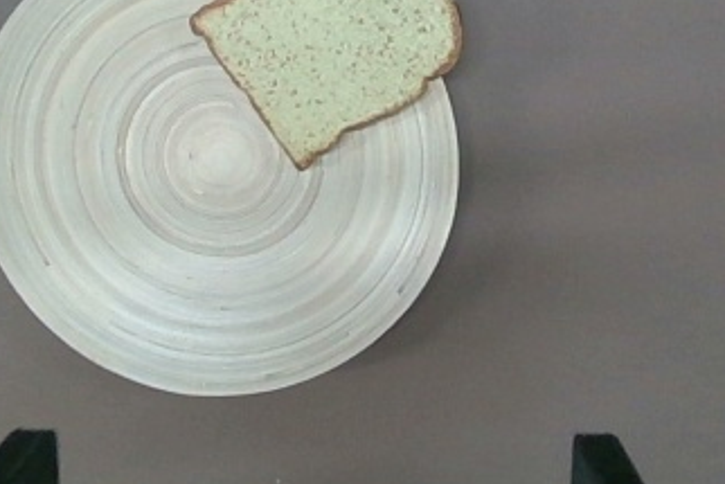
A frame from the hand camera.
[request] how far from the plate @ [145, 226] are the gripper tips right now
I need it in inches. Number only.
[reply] 16.9
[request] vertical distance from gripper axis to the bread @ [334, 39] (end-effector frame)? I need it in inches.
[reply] up 3.2
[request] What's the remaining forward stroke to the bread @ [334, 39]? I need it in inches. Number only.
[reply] 13.8
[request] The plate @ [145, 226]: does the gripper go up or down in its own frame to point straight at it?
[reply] down
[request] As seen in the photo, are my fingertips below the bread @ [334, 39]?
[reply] yes
